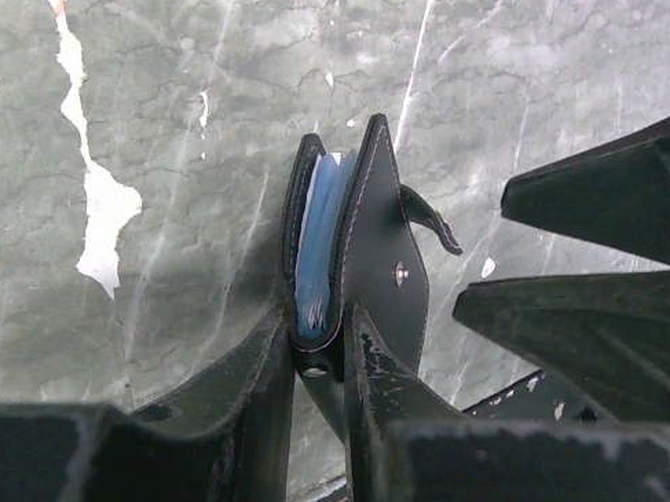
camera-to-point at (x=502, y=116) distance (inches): 9.7
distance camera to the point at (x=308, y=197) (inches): 5.9
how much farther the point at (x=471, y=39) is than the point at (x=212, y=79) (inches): 2.4
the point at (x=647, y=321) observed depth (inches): 4.3
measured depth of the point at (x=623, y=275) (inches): 4.5
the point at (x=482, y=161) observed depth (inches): 9.7
